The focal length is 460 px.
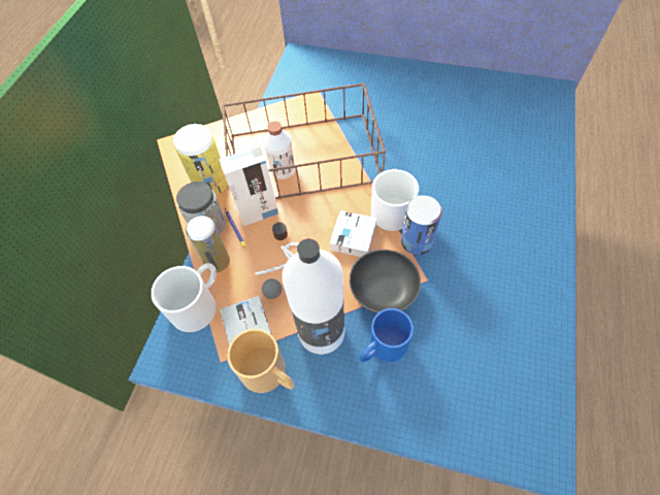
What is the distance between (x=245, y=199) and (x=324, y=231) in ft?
0.583

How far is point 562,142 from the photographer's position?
1089 millimetres

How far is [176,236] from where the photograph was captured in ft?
5.030

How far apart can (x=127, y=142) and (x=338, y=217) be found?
24.04 inches

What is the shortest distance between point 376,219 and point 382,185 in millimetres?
73

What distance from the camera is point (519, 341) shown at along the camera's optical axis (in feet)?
2.797

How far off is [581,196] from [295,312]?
4.855 ft

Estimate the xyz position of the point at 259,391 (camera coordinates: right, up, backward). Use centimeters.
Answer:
(-12.4, -25.3, -81.5)

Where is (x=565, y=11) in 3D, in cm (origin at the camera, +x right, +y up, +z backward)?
(53.5, 53.5, -105.4)

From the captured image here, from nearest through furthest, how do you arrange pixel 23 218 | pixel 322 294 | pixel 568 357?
pixel 322 294, pixel 568 357, pixel 23 218

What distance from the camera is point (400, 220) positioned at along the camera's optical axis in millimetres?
951

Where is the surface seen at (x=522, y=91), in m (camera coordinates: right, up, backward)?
(0.489, 0.397, -1.181)

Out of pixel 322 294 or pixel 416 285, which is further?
pixel 416 285

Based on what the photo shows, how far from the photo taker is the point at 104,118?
42.69 inches

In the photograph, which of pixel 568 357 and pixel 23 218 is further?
pixel 23 218

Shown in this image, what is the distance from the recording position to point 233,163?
2.830ft

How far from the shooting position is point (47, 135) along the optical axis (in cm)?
93.4

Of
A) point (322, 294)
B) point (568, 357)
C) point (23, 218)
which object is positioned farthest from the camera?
point (23, 218)

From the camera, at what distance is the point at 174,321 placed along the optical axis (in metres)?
0.841

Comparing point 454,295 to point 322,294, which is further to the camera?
point 454,295

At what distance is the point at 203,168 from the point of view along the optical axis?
962mm

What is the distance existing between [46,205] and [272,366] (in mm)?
612

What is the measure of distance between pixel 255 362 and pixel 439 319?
354 millimetres
